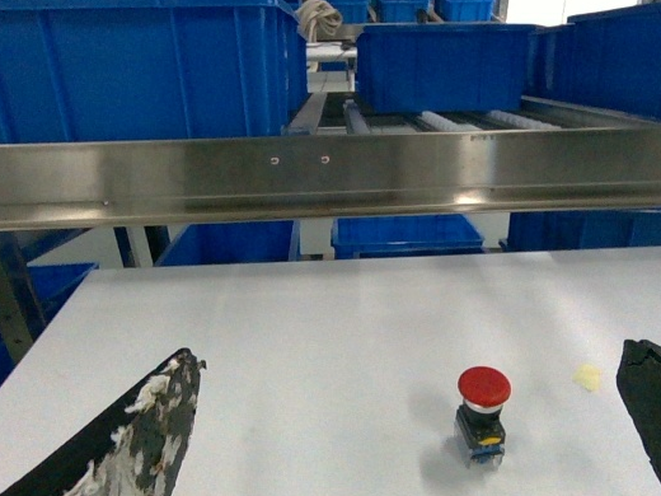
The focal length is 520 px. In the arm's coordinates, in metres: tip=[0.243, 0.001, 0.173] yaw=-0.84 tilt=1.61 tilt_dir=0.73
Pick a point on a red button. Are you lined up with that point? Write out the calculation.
Red button: at (482, 412)
Spot straight below the gripper: below the picture
Offset right in the picture ≈ 0.072 m
Offset up in the picture ≈ 0.187 m
Picture right, in the arm's axes = (cos(yaw), sin(yaw)) = (cos(-0.84), sin(-0.84)) = (0.667, -0.745)
Picture up, in the arm's axes = (-sin(yaw), cos(yaw)) = (0.745, 0.667)
Move = offset right · picture right + offset up · picture up = 0.072 · (0.667, -0.745) + 0.187 · (0.745, 0.667) = (0.187, 0.071) m
Target = tip + move = (0.243, 0.001) + (0.187, 0.071) = (0.430, 0.072) m
Distance to move = √(0.187² + 0.071²) = 0.200 m
Lined up (within 0.02 m)? 0.200 ≥ 0.02, so no
